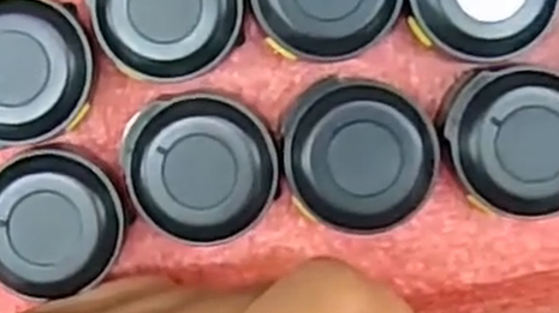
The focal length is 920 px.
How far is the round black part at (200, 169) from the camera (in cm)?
18.0
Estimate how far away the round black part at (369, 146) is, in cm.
17.9
